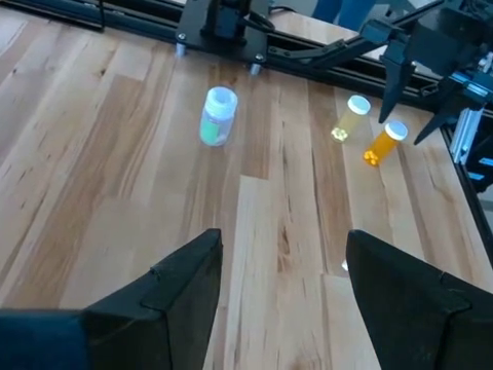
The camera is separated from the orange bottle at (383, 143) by 41.2 cm.
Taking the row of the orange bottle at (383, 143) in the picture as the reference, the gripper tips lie below it.
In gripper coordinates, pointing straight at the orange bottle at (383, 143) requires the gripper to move down.
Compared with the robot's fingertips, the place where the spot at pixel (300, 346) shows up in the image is lower.
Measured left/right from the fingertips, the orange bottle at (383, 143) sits 14.1 cm right.
